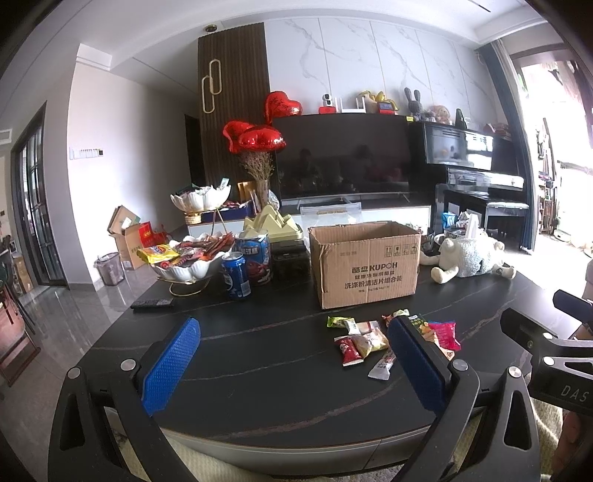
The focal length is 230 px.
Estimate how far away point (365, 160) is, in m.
1.74
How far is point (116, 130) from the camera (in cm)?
174.0
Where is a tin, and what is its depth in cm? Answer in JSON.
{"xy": [256, 256], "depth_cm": 59.6}
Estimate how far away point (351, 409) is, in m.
0.26
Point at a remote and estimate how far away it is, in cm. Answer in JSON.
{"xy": [152, 303], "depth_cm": 53.6}
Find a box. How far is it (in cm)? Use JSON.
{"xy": [365, 263], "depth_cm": 44.3}
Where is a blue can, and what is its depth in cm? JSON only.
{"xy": [235, 276], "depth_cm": 53.5}
